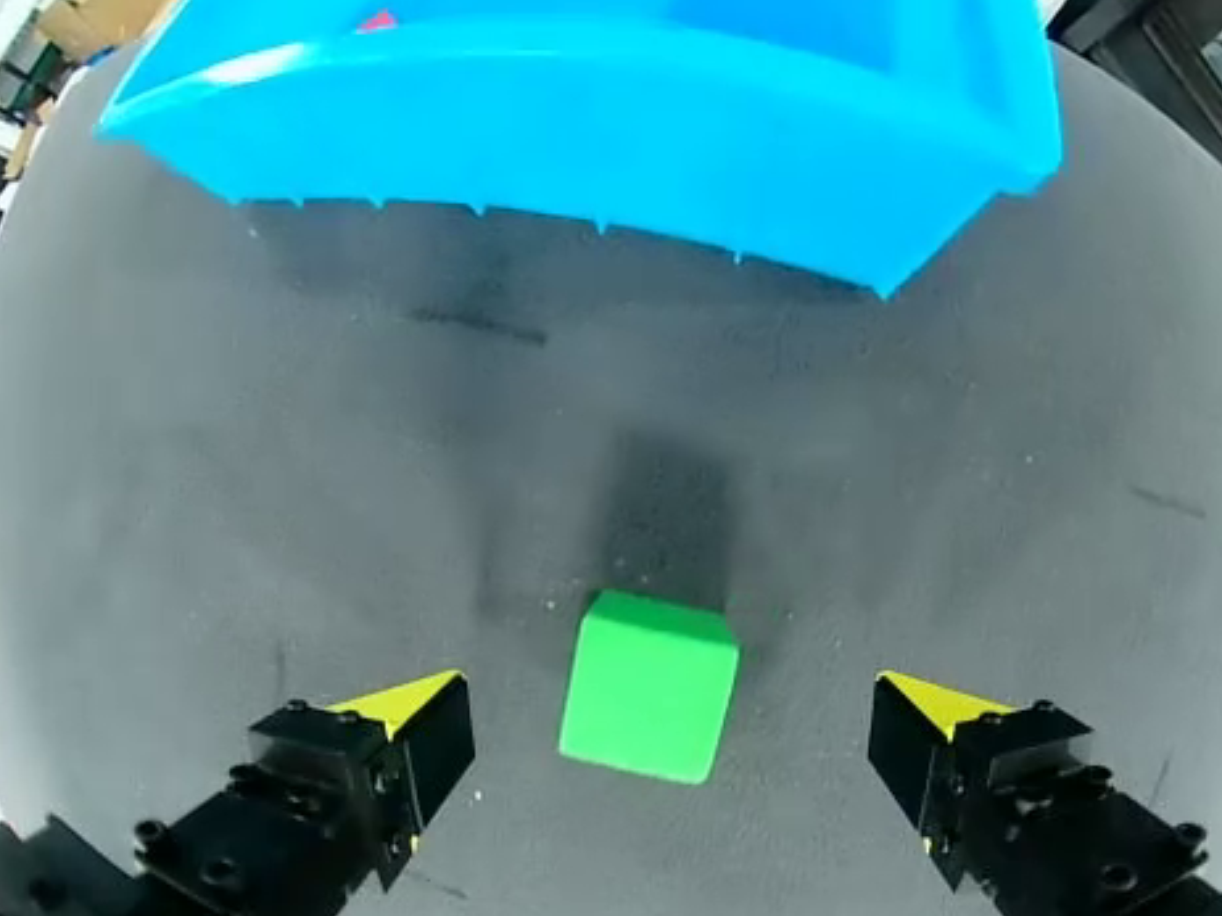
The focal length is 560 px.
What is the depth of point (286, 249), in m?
0.125
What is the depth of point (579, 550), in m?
0.126
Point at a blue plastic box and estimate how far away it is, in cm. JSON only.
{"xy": [787, 67], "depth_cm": 5.7}
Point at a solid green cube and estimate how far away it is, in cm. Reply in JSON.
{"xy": [653, 661], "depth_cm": 9.7}
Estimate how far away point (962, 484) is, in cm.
12.8
